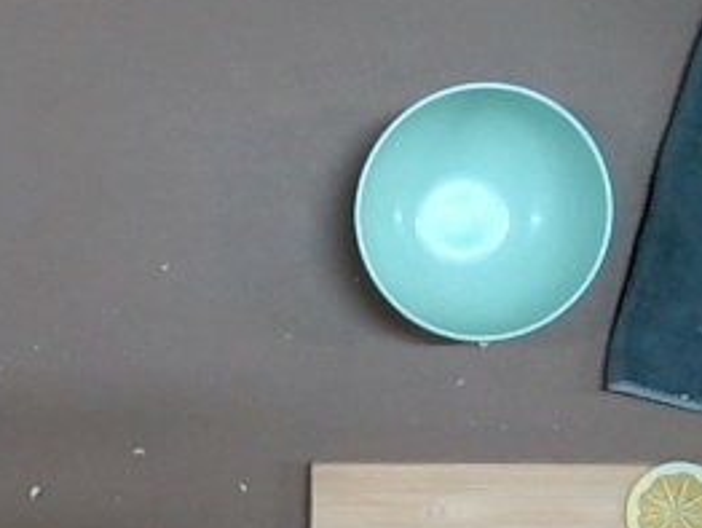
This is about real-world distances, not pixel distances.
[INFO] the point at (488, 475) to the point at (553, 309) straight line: 4in.
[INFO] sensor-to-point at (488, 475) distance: 23in.
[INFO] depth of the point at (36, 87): 23in.
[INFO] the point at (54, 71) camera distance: 23in.
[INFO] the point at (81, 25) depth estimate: 23in.
